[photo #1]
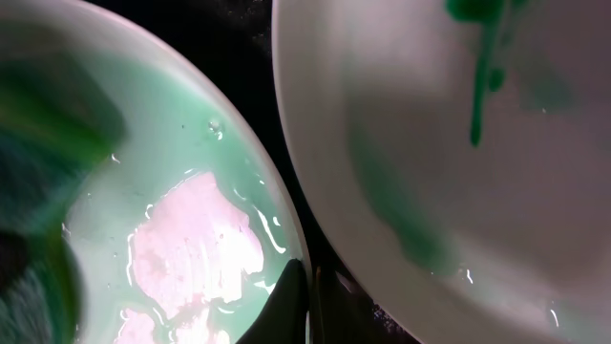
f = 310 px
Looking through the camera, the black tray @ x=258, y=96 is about 9.9 centimetres away.
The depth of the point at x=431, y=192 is 8.9 centimetres.
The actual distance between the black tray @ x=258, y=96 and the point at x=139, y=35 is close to 3.9 centimetres.
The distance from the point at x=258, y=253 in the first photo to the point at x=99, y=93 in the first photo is 7.5 centimetres.
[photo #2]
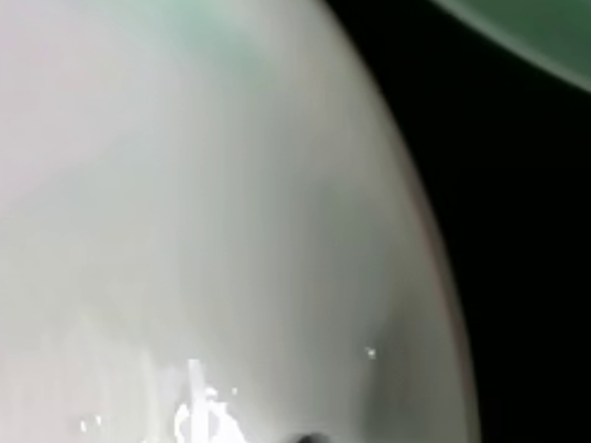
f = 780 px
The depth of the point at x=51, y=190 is 11.9 centimetres.
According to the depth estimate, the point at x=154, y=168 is 11.3 centimetres from the camera.
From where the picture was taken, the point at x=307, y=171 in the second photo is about 10.2 centimetres away.
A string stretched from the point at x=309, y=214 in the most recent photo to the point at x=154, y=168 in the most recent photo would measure 2.4 centimetres.
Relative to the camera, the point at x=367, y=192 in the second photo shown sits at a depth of 9.9 centimetres.
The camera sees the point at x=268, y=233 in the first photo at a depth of 10.1 centimetres.
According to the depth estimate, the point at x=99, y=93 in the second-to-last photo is 10.3 centimetres from the camera.
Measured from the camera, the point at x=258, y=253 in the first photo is 10.4 centimetres away.
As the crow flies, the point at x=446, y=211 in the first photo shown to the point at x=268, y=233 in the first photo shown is 5.5 centimetres.
